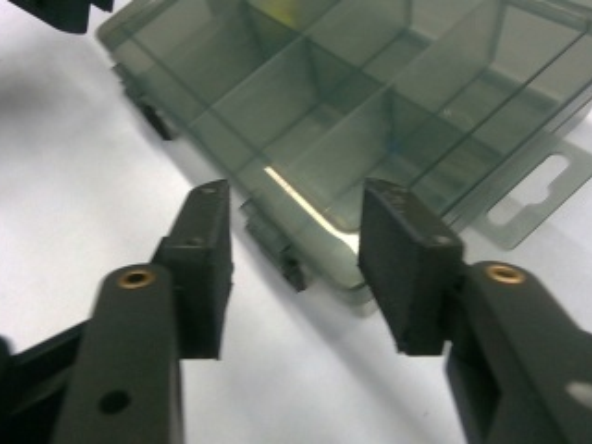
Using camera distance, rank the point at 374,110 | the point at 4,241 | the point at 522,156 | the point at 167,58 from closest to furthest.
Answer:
the point at 522,156 < the point at 374,110 < the point at 167,58 < the point at 4,241

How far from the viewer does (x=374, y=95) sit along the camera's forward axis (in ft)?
0.49

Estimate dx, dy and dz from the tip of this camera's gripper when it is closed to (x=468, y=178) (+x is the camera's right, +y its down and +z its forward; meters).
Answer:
(0.052, -0.020, 0.014)

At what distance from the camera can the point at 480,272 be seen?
0.251 ft

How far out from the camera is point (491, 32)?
0.17m

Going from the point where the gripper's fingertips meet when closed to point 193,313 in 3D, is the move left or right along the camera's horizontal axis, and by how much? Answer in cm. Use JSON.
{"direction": "left", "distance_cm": 2.1}

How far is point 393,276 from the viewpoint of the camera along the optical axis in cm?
8.7

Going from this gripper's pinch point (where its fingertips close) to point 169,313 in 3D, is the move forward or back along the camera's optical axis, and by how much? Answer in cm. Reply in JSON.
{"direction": "back", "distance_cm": 4.8}

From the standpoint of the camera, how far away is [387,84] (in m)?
0.15

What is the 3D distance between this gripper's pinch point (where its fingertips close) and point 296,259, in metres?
0.03

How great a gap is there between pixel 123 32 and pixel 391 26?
0.14 metres

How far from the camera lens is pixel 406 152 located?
0.17 metres

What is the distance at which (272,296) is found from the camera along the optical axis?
0.17 meters

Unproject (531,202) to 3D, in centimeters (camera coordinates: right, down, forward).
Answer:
(7.1, -0.6, 12.6)

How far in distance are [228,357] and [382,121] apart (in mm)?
112

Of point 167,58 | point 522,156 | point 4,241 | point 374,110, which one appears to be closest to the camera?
point 522,156

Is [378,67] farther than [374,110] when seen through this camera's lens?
Yes

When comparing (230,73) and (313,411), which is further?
(230,73)

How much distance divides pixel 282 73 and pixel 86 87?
0.538ft

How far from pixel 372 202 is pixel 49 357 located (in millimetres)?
74

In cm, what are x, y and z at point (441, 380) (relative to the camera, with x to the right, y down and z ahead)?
(4.9, 5.4, 14.1)

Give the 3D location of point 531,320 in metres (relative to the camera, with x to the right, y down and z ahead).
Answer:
(0.036, 0.015, 0.065)

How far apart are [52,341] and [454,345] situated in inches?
2.91

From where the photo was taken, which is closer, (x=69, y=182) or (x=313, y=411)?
(x=313, y=411)

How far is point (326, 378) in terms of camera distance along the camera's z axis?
0.15m

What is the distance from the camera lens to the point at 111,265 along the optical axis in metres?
0.19

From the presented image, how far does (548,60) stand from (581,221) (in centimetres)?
6.7
